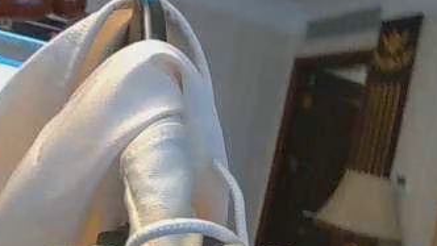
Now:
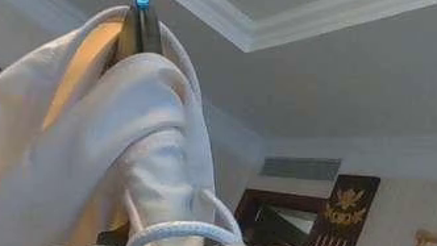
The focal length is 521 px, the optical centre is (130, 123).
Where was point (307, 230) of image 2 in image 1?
[362, 81]
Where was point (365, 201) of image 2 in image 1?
[411, 41]
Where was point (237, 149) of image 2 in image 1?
[277, 21]
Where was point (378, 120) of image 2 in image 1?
out of view
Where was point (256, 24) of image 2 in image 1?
out of view
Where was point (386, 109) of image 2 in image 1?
out of view
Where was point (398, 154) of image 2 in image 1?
out of view
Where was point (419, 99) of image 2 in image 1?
out of view
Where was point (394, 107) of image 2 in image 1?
out of view
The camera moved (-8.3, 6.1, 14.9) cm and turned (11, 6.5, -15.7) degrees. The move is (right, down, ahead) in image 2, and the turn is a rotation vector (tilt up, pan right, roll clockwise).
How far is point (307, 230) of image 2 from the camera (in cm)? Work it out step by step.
In image 1: (362, 81)
Lens distortion: small
Corrected for the turn = (362, 81) rotated by (-11, -6.5, 15.7) degrees = (287, 235)
Disparity in x = 287 - 307 = -20 px
Pixels from centre = 287 - 130 = 157 px
Depth = (focal length * move right - pixels from centre * move ahead) / disparity = (521 * (-8.3) - 157 * 14.9) / (-20) = (-4324.3 - 2339.3) / (-20) = -6663.6 / (-20) = 333.2 cm
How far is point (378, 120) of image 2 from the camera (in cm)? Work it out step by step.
In image 1: out of view, so can't triangulate
Estimated depth: about 283.2 cm
